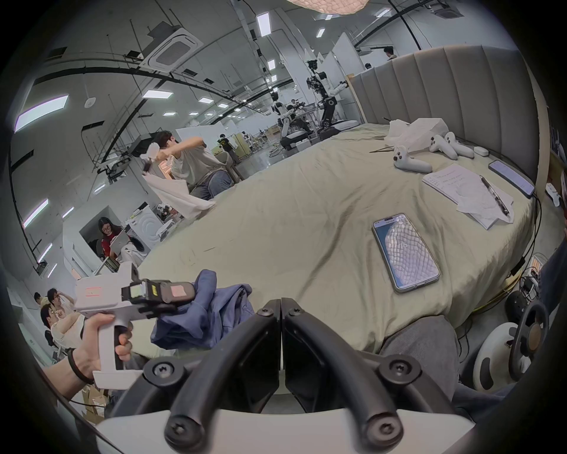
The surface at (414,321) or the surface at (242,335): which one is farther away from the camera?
The surface at (414,321)

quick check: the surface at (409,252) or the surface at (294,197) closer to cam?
The surface at (409,252)

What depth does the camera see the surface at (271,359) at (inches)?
2.9 inches

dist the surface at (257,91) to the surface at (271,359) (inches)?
316.8 inches

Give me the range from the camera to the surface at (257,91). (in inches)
217.9 inches

